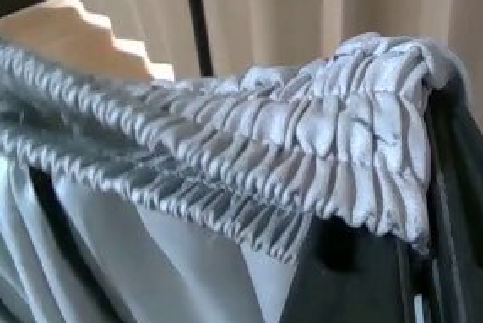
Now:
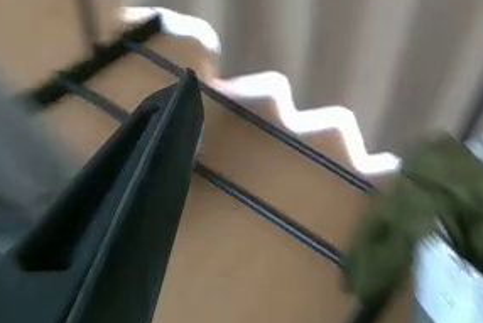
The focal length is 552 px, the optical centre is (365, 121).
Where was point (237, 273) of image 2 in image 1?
out of view
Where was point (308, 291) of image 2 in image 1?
out of view
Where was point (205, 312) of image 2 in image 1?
out of view
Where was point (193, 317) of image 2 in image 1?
out of view
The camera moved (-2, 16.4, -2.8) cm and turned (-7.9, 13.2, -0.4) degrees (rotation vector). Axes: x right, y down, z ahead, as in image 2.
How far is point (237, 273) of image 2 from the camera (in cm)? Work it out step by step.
Same point in image 1: out of view, so can't triangulate
Depth by eye ≈ 88.0 cm
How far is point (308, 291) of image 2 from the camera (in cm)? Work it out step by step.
Same point in image 1: out of view, so can't triangulate
Depth by eye ≈ 88.0 cm
